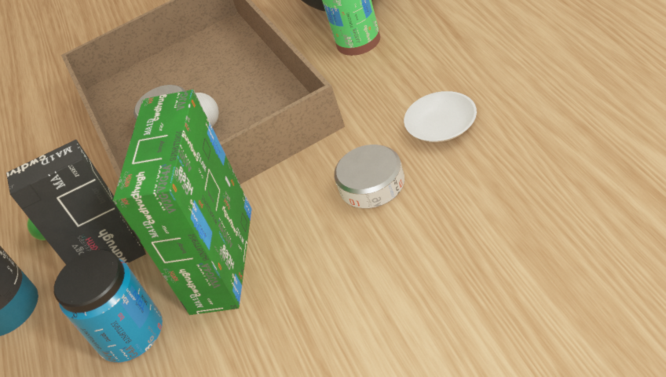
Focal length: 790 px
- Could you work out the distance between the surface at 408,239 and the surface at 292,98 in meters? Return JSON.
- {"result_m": 0.336}
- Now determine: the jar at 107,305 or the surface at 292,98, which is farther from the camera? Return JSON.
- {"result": "surface at 292,98"}
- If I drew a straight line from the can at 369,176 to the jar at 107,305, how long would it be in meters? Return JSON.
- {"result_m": 0.341}
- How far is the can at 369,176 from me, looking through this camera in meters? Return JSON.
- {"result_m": 0.972}
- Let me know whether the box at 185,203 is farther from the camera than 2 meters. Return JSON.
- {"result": false}
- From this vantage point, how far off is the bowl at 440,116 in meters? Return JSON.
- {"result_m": 1.059}
